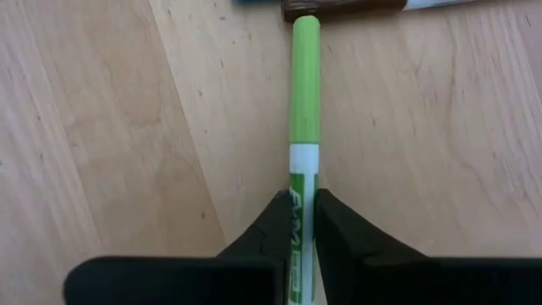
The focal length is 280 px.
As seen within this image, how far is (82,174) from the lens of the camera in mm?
93

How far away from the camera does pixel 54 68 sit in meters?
0.091

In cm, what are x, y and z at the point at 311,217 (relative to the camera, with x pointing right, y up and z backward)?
(1.3, -2.1, -9.1)

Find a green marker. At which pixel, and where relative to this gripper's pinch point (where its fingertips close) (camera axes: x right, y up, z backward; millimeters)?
(305, 102), offset (0, 35, 20)

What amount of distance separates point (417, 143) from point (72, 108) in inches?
4.70

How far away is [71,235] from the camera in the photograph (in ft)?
0.307

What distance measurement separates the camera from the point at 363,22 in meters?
0.095

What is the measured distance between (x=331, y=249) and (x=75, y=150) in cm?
8.9

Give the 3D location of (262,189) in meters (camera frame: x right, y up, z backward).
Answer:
(-0.003, -0.012, -0.095)

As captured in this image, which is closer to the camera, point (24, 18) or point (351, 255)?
point (351, 255)

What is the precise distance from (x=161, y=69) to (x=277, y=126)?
0.044m

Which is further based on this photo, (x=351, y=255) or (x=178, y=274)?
(x=351, y=255)

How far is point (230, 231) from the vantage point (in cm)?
9.5

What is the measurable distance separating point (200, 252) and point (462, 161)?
3.86 inches

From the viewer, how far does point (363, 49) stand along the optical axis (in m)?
0.095

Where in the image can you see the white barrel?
(304, 170)

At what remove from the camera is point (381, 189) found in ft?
0.317

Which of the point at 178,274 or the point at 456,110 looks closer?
the point at 178,274

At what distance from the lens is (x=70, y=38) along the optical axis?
0.091m
